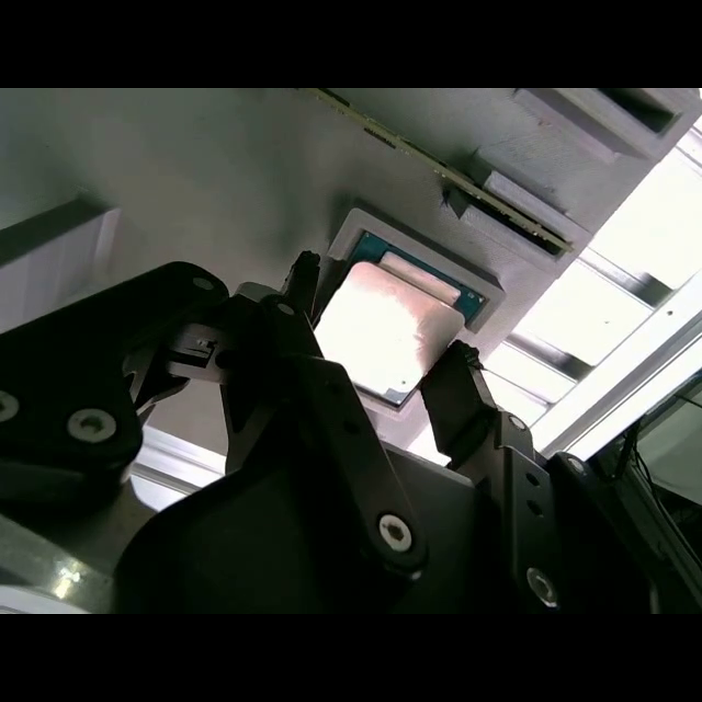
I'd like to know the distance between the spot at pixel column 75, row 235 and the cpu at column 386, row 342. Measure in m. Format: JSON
{"estimate_m": 0.102}

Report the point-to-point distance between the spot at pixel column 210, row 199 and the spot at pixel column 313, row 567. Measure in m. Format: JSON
{"estimate_m": 0.120}

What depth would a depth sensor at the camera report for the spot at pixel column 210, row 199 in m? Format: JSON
{"estimate_m": 0.142}

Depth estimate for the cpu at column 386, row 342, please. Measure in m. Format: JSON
{"estimate_m": 0.150}

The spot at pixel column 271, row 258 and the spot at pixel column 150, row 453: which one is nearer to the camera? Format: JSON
{"estimate": "spot at pixel column 271, row 258"}

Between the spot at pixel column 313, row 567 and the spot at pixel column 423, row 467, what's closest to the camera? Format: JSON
{"estimate": "spot at pixel column 313, row 567"}

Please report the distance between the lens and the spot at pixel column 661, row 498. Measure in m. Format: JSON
{"estimate_m": 1.297}

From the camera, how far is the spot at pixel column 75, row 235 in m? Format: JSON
{"estimate_m": 0.129}

